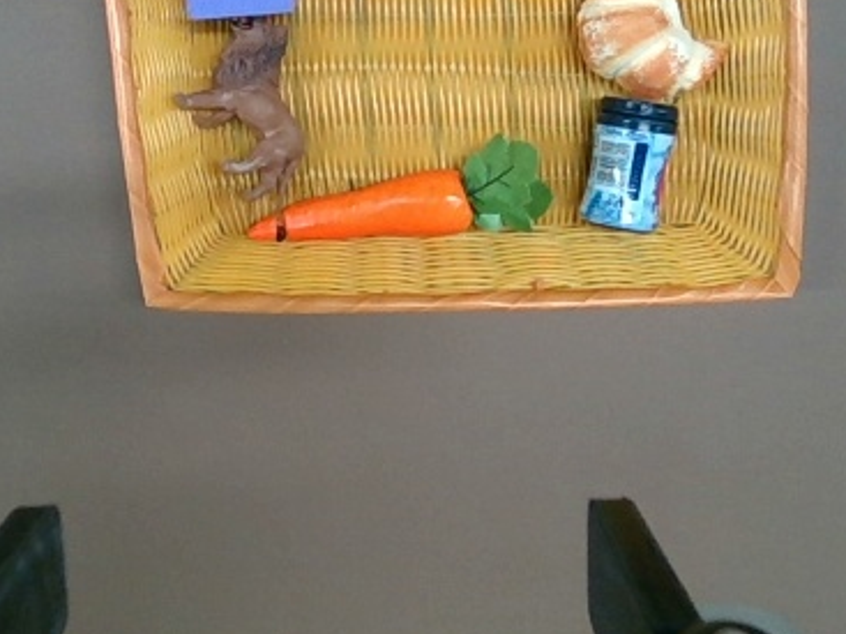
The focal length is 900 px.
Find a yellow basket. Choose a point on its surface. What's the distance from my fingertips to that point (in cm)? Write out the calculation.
Where the fingertips would meet: at (330, 515), depth ~ 16.4 cm
Yellow basket: at (450, 291), depth ~ 51.7 cm
Ahead = object depth - fingertip depth = 51.7 - 16.4 = 35.3 cm
Right of the fingertips ~ 4.7 cm
Down from the fingertips ~ -0.1 cm
Straight-line distance = sqrt(ahead**2 + right**2 + down**2) = sqrt(35.3**2 + 4.7**2 + (-0.1)**2) = 35.6 cm
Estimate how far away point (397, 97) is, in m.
0.563
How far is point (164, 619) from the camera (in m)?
0.607
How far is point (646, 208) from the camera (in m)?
0.533
